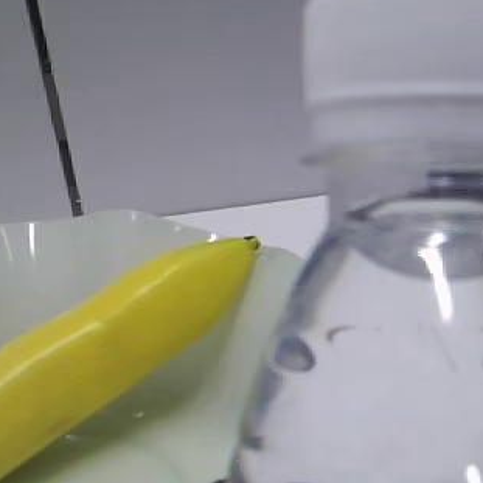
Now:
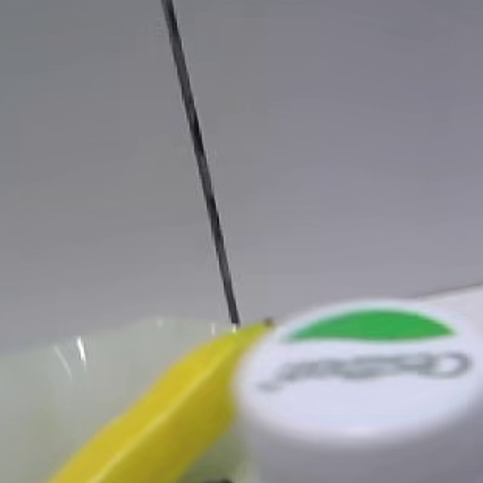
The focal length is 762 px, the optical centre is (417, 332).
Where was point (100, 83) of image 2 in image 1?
out of view
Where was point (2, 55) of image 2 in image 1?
out of view
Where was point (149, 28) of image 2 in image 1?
out of view
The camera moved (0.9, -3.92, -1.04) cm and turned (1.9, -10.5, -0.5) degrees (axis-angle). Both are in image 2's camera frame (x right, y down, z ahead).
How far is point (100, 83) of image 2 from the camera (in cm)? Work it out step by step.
Match in image 1: out of view, so can't triangulate
Depth ~ 35.9 cm
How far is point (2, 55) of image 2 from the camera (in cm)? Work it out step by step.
Match in image 1: out of view, so can't triangulate
Depth ~ 34.2 cm
